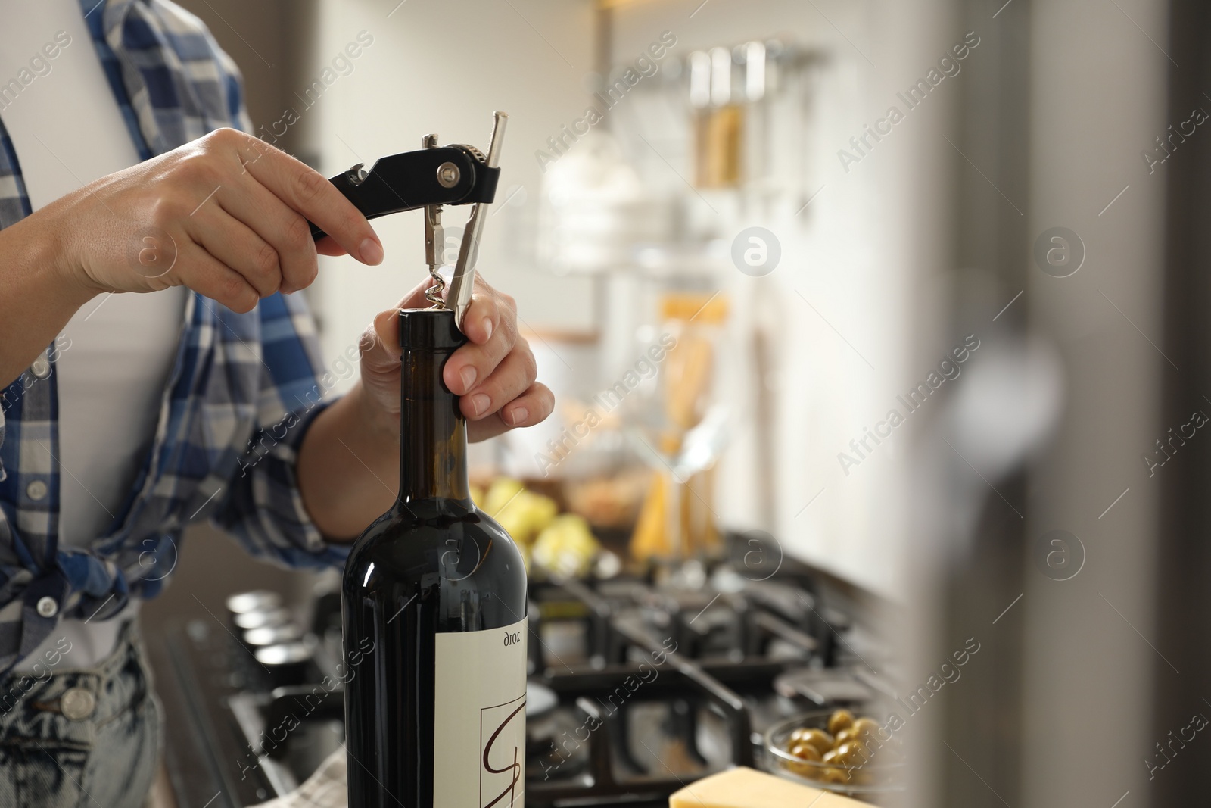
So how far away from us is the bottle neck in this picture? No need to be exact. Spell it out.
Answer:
six hundred fifty-three millimetres
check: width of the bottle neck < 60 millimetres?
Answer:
yes
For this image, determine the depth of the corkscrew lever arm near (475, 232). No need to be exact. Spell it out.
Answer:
six hundred sixty millimetres
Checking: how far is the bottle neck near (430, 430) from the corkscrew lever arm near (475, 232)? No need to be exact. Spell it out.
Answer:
eighty-nine millimetres
